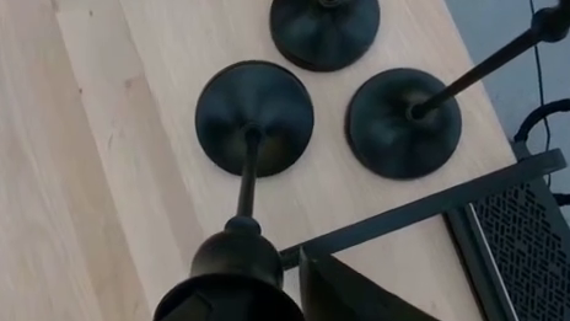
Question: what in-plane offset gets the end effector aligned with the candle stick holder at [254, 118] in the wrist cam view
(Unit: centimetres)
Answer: About 0.2cm to the left and 1.6cm up.

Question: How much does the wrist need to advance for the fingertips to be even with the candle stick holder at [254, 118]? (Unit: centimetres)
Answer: The candle stick holder at [254, 118]: 12.6cm.

